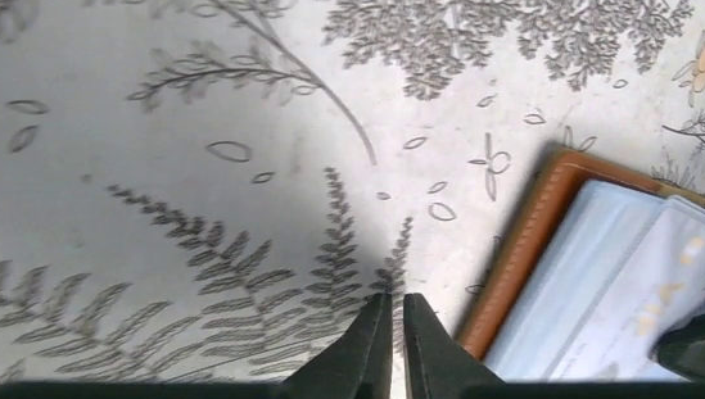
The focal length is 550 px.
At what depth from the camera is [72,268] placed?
10.8 cm

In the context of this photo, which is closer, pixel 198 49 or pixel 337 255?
pixel 198 49

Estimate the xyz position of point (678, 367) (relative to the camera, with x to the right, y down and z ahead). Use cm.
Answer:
(13.1, 6.7, 20.6)

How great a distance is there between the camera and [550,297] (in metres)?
0.17

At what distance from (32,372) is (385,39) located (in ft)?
0.32

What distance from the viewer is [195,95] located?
0.345 feet

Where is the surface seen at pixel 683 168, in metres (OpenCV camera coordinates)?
(0.122, -0.012, 0.192)

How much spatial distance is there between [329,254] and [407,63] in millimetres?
48

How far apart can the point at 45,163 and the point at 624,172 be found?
6.10 inches

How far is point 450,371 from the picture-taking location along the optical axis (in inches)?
3.40

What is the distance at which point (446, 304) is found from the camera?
0.16m

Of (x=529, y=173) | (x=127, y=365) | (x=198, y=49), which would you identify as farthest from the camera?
(x=529, y=173)

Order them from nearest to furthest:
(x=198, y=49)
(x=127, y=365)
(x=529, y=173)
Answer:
(x=198, y=49) < (x=127, y=365) < (x=529, y=173)

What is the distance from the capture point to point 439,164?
0.14 m

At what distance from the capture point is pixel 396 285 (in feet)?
0.49

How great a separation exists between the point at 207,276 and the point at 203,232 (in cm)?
1.1

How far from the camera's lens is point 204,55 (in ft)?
0.34

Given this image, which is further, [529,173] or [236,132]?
[529,173]

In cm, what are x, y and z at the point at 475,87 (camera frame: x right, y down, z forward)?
(3.0, -2.7, 13.3)

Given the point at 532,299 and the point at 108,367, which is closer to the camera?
the point at 108,367

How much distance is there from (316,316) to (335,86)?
5.9 cm

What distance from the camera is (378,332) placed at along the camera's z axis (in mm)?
117

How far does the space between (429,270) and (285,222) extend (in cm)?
4.8
